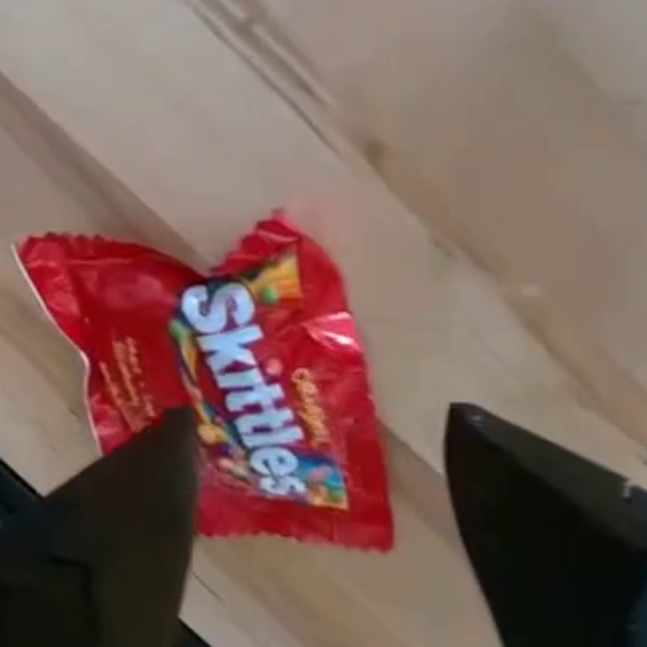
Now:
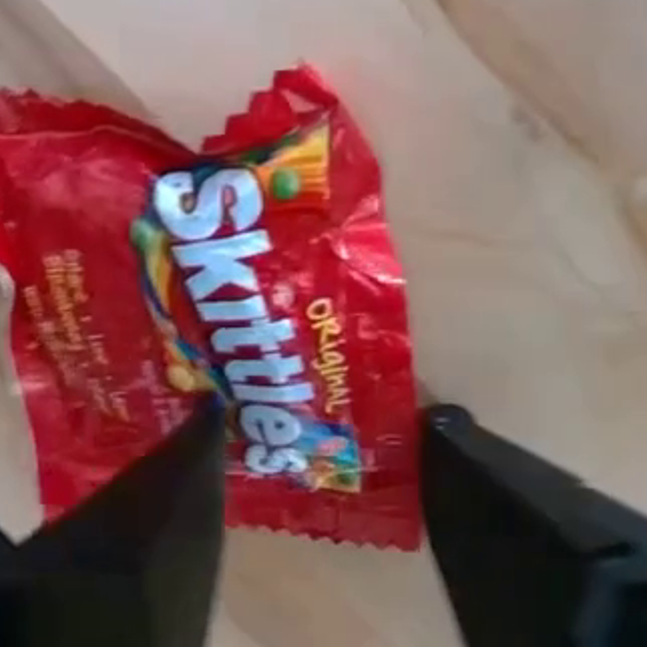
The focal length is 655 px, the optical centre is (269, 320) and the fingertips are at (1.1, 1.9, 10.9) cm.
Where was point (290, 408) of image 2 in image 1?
[287, 446]
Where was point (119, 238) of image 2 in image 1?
[161, 331]
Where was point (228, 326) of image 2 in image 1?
[236, 391]
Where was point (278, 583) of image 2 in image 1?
[293, 574]
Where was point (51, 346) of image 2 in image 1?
[117, 403]
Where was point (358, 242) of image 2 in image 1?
[326, 328]
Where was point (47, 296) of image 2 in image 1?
[114, 369]
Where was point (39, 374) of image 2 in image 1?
[109, 422]
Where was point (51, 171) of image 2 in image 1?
[113, 286]
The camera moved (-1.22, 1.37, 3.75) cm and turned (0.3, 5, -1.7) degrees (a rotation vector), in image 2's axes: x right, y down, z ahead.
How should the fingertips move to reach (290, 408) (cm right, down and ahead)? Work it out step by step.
Same point in image 1: (287, 446)
Lens distortion: small
With the camera's turn undone = (287, 446) rotated by (-0.3, -5, 1.7) degrees = (226, 449)
Parallax in x = 226 - 290 = -64 px
Pixels from centre = 226 - 269 = -43 px
Depth = (focal length · move right - pixels from centre · move ahead) / parallax = (655 · (-1.22) - (-43) · 3.75) / (-64) = (-799.1 - (-161.25)) / (-64) = -637.85 / (-64) = 10.0 cm
Right of the camera = (x - centre x) · depth / focal length = (290 - 269) · 10.0 / 655 = 0.3 cm
Down from the camera = (y - centre y) · depth / focal length = (408 - 320) · 10.0 / 655 = 1.3 cm
From the fingertips = (right, down, depth) - fingertips = (0.3, 1.3, 10.0) - (1.1, 1.9, 10.9) = (-0.8, -0.6, -0.9) cm
Between the fingers? yes
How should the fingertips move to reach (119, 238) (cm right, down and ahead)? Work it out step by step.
Same point in image 1: (161, 331)
Lens distortion: small
With the camera's turn undone = (161, 331) rotated by (-0.3, -5, 1.7) degrees = (101, 331)
Parallax in y = 331 - 238 = 93 px
Pixels from centre = 331 - 320 = 11 px
Depth = (focal length · move down - pixels from centre · move ahead) / parallax = (655 · 1.37 - 11 · 3.75) / 93 = (897.35 - 41.25) / 93 = 856.1 / 93 = 9.2 cm
Right of the camera = (x - centre x) · depth / focal length = (119 - 269) · 9.2 / 655 = -2.1 cm
Down from the camera = (y - centre y) · depth / focal length = (238 - 320) · 9.2 / 655 = -1.2 cm
From the fingertips = (right, down, depth) - fingertips = (-2.1, -1.2, 9.2) - (1.1, 1.9, 10.9) = (-3.2, -3.1, -1.7) cm
Between the fingers? no
